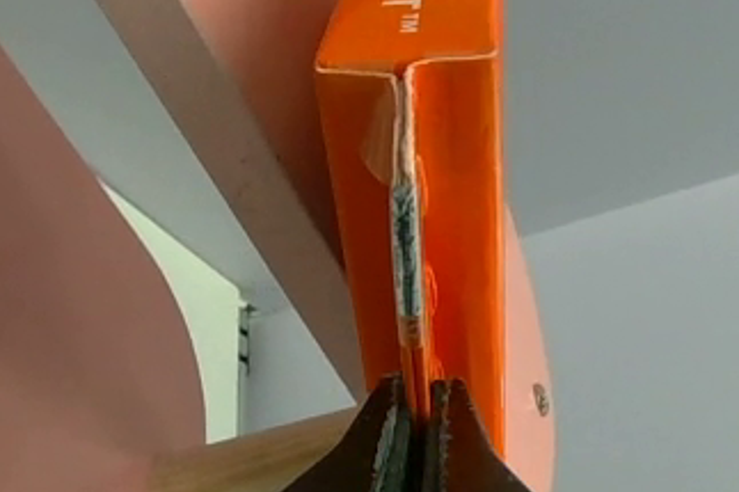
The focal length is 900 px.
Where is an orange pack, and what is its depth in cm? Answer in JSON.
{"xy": [408, 72], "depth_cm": 11.5}
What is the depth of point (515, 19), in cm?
62.1
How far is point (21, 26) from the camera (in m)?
0.589
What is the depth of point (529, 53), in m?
0.650
